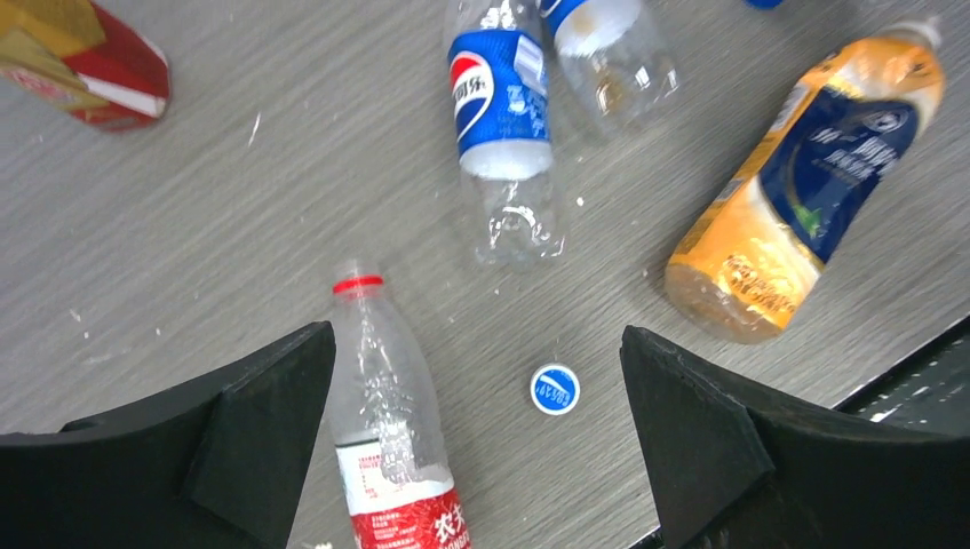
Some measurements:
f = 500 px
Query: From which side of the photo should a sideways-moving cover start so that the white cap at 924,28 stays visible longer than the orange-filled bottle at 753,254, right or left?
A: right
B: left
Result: B
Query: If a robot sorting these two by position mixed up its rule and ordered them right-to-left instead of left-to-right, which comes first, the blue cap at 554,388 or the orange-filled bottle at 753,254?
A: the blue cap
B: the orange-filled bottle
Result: B
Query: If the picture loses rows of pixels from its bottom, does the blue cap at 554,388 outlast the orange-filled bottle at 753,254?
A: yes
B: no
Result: B
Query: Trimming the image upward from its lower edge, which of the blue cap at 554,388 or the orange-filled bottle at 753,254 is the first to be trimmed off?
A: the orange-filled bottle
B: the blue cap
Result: B
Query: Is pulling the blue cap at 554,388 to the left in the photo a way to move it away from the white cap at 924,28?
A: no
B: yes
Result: B
